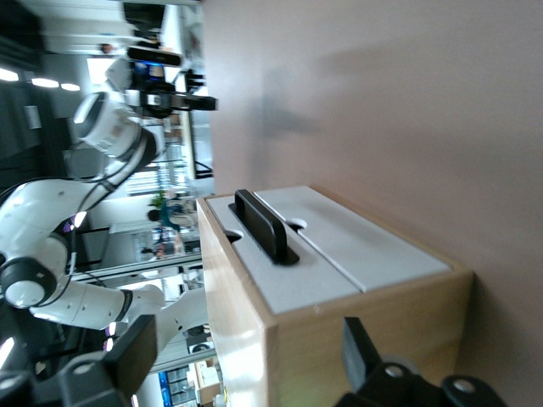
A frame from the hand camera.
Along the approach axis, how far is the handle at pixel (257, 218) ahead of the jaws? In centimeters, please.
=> approx. 20.9 cm
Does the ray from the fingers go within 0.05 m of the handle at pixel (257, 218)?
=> yes
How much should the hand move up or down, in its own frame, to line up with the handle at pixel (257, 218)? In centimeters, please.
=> 2.1 cm up
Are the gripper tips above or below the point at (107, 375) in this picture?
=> above
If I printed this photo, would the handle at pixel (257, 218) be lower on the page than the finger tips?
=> no
